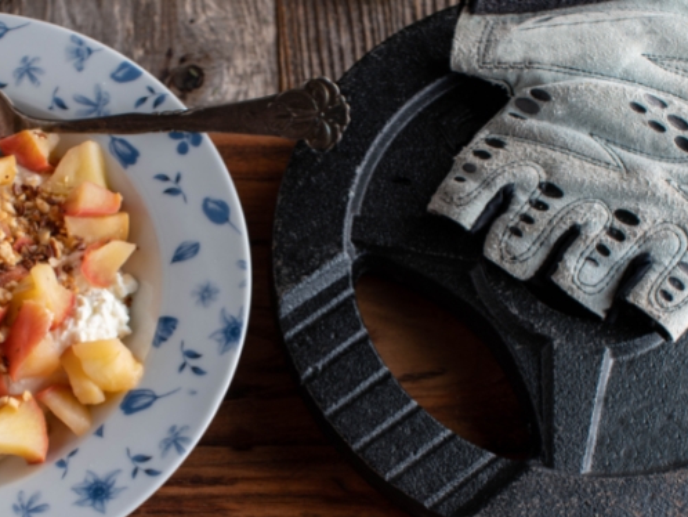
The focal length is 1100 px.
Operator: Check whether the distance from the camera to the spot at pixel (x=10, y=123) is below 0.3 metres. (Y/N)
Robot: N
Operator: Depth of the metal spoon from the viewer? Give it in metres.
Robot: Somewhere near 0.449 metres.
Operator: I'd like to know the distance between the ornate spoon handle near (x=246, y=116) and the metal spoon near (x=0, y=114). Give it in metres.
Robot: Around 0.101 metres, point to point.
